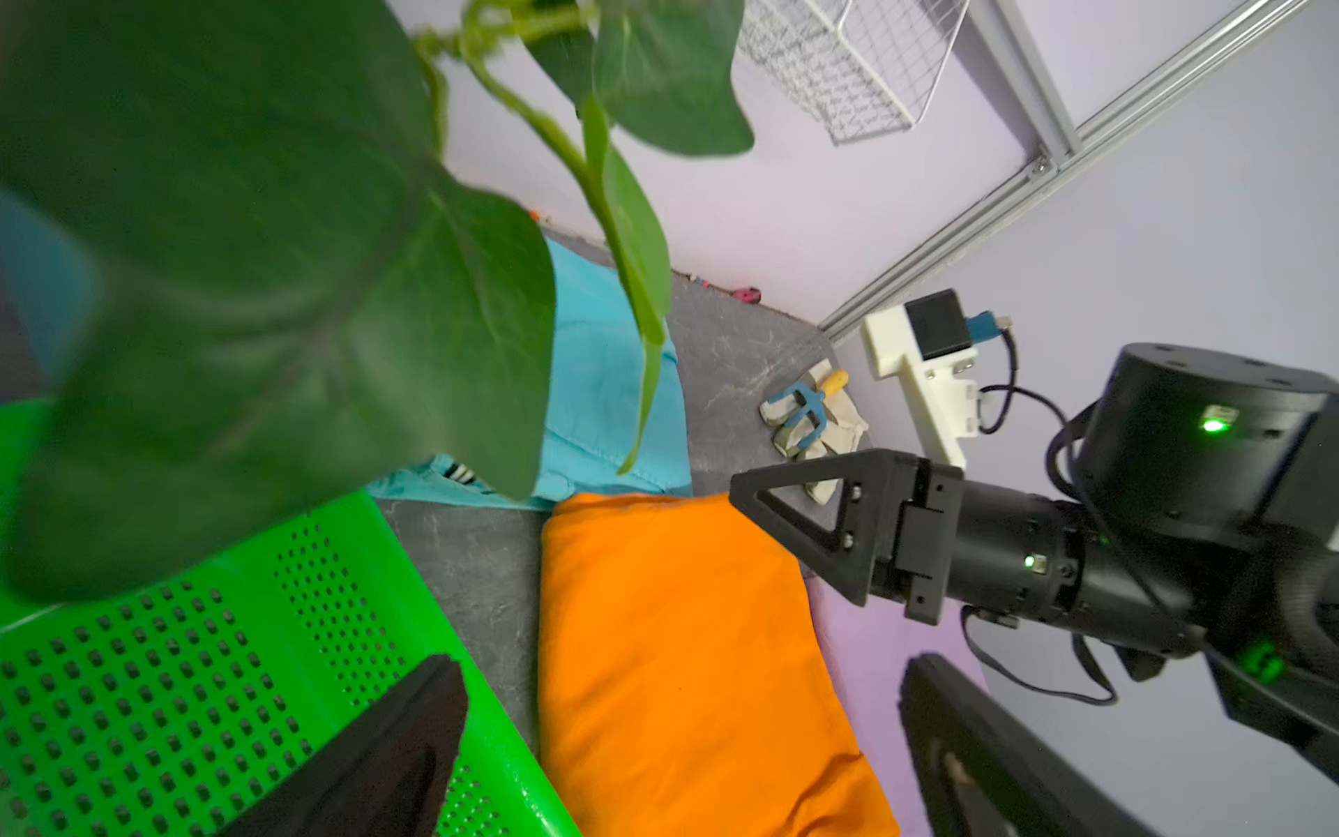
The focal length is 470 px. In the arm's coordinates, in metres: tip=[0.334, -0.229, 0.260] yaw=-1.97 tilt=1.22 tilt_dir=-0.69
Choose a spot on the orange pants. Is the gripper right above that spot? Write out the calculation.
Orange pants: pixel (689, 652)
Spot straight below the gripper: (403, 748)
Error right in the picture ≈ 0.174 m
Error up in the picture ≈ 0.060 m
Picture right, in the arm's axes = (cos(yaw), sin(yaw)) = (cos(-1.97), sin(-1.97)) = (-0.389, -0.921)
Picture up, in the arm's axes = (-sin(yaw), cos(yaw)) = (0.921, -0.389)
Move = error right · picture right + error up · picture up = 0.174 · (-0.389, -0.921) + 0.060 · (0.921, -0.389) = (-0.012, -0.184) m
New position = tip + move = (0.334, -0.229) + (-0.012, -0.184) = (0.322, -0.413) m
Distance to move = √((-0.012)² + (-0.184)²) = 0.184 m
Lined up (within 0.02 m)? 0.184 ≥ 0.02, so no
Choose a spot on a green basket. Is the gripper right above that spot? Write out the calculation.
Green basket: pixel (181, 689)
Spot straight below the gripper: (403, 748)
Error right in the picture ≈ -0.094 m
Error up in the picture ≈ 0.018 m
Picture right, in the arm's axes = (cos(yaw), sin(yaw)) = (cos(-1.97), sin(-1.97)) = (-0.389, -0.921)
Picture up, in the arm's axes = (-sin(yaw), cos(yaw)) = (0.921, -0.389)
Move = error right · picture right + error up · picture up = -0.094 · (-0.389, -0.921) + 0.018 · (0.921, -0.389) = (0.053, 0.080) m
New position = tip + move = (0.334, -0.229) + (0.053, 0.080) = (0.387, -0.149) m
Distance to move = √(0.053² + 0.080²) = 0.096 m
Lined up (within 0.02 m)? 0.096 ≥ 0.02, so no
